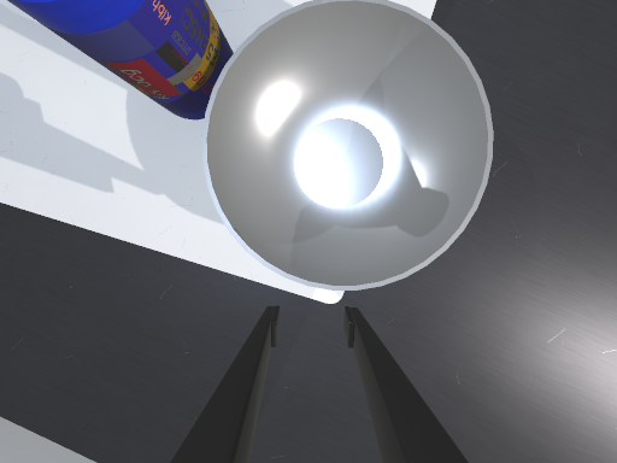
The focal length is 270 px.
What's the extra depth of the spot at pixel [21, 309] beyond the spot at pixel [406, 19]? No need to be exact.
approximately 0.08 metres
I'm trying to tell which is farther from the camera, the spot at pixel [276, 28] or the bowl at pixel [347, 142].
the bowl at pixel [347, 142]
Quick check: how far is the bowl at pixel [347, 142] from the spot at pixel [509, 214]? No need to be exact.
approximately 0.14 metres
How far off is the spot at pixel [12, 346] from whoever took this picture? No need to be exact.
approximately 0.24 metres
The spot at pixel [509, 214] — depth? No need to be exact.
approximately 0.21 metres
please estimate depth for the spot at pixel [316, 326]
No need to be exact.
approximately 0.22 metres
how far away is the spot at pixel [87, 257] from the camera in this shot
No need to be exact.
approximately 0.23 metres
